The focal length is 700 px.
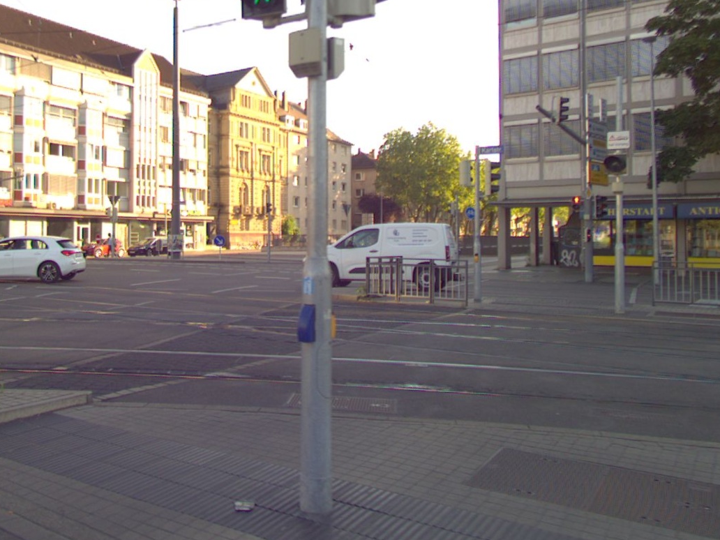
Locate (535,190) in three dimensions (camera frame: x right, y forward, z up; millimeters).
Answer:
(7856, 33846, 3625)

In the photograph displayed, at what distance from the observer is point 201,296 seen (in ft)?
56.7

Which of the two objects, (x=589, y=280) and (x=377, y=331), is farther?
(x=589, y=280)

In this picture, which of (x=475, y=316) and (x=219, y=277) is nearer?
(x=475, y=316)

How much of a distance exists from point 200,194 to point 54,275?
183 ft

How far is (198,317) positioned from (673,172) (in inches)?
828

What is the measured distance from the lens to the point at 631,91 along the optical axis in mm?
31635

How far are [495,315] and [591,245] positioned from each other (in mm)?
19935

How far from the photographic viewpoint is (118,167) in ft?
203

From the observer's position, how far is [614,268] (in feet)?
106

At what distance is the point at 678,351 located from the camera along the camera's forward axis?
10.4 meters

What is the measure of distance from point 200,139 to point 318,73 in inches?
2919

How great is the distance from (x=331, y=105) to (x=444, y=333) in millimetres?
8200

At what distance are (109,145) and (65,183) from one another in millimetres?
6750

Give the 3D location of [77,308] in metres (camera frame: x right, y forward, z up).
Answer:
(-5.82, 13.76, -0.81)

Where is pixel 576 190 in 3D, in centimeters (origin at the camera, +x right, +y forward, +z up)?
(931, 3279, 351)

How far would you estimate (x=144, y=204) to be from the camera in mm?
64930

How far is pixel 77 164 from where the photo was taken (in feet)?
190

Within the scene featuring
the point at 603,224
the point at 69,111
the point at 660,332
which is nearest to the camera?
the point at 660,332

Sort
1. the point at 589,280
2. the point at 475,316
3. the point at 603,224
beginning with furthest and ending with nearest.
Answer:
the point at 603,224, the point at 589,280, the point at 475,316

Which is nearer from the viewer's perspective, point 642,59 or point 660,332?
point 660,332

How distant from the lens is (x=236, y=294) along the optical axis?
18.2 meters

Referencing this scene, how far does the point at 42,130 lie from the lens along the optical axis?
53876 mm
